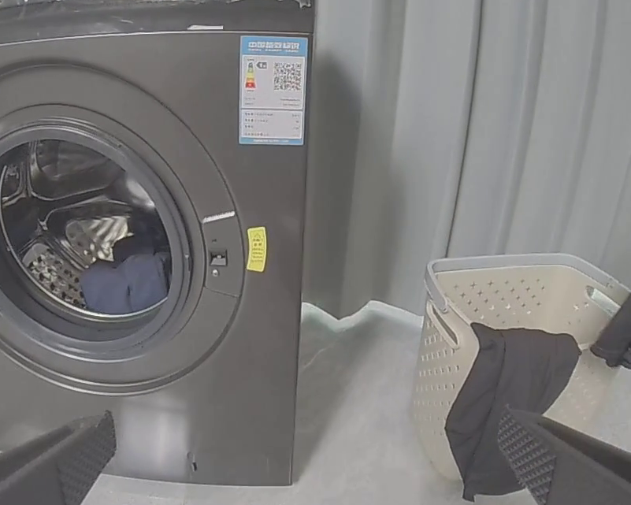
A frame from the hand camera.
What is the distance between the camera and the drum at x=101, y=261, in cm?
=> Looks like 71.0 cm.
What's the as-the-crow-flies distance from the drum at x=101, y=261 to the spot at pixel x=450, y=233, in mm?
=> roughly 906 mm
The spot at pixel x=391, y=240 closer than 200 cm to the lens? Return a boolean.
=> true
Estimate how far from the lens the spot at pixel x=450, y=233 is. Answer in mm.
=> 1149 mm or so.
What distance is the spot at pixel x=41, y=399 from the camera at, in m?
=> The camera is 0.566 m from the spot at pixel x=41, y=399.
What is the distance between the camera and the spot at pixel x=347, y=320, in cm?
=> Close to 119.3 cm.
